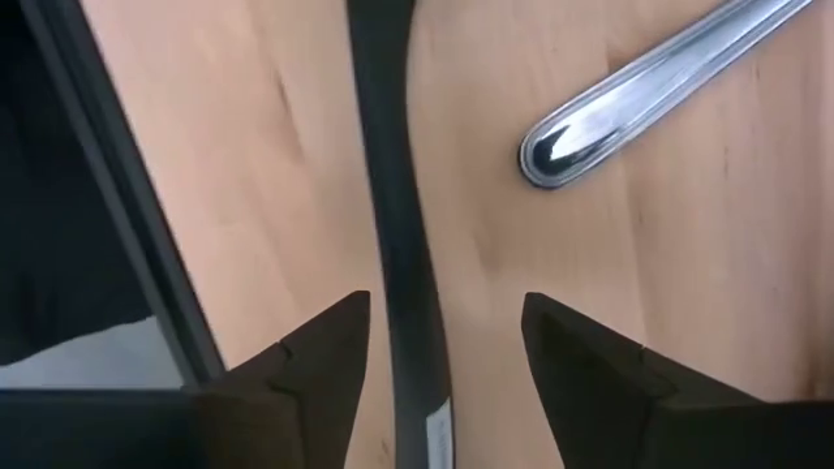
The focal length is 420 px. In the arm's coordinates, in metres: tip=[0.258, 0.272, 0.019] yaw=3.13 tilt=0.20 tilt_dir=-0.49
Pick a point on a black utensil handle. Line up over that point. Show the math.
Black utensil handle: at (398, 261)
Going straight down, the gripper lands at: (462, 269)
Error right in the image ≈ -0.019 m
Error up in the image ≈ 0.007 m
Image right, in the arm's axes = (cos(yaw), sin(yaw)) = (cos(3.13), sin(3.13)) = (-1.000, 0.012)
Image up, in the arm's axes = (-sin(yaw), cos(yaw)) = (-0.012, -1.000)
Move = error right × image right + error up × image up = -0.019 × (-1.000, 0.012) + 0.007 × (-0.012, -1.000) = (0.019, -0.007) m
Goal = tip + move = (0.258, 0.272) + (0.019, -0.007) = (0.277, 0.265) m
Length of the move = √(0.019² + (-0.007)²) = 0.02025 m
Lined up already (within 0.02 m)? 0.02025 ≥ 0.02, so no
